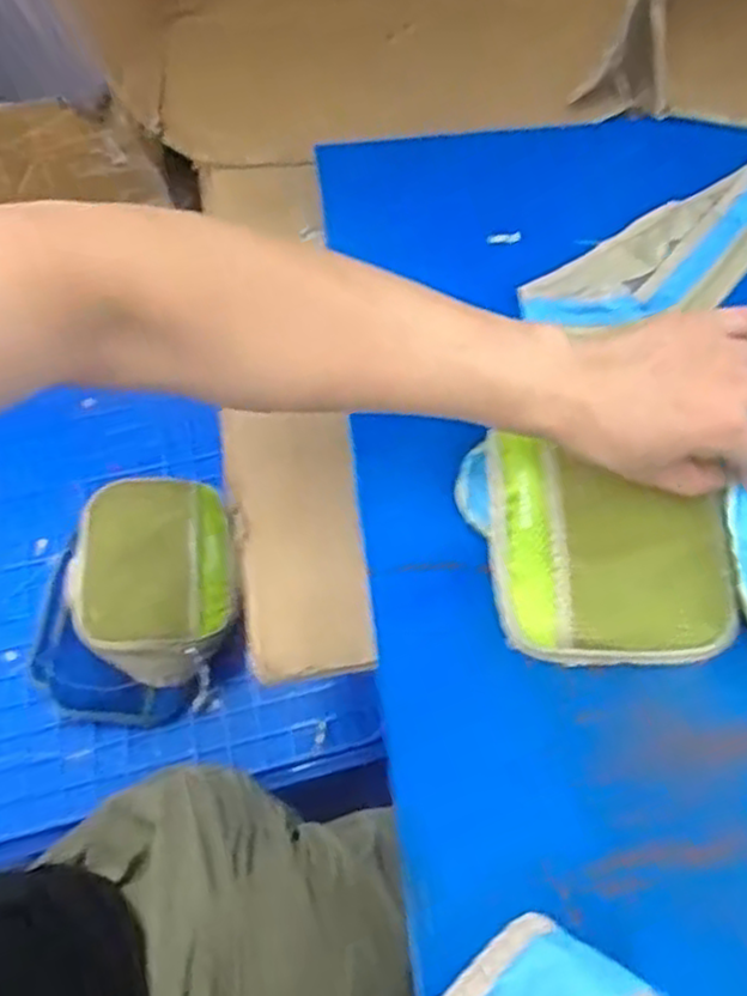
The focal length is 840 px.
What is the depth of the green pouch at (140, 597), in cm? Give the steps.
Edge pixels: (151, 478), (151, 687)
Actual span ≈ 20.1 cm
Span in the image = 687 - 478 = 209 px
Distance = focal length * actual span / span in the image = 840 * 20.1 / 209 = 80.8 cm
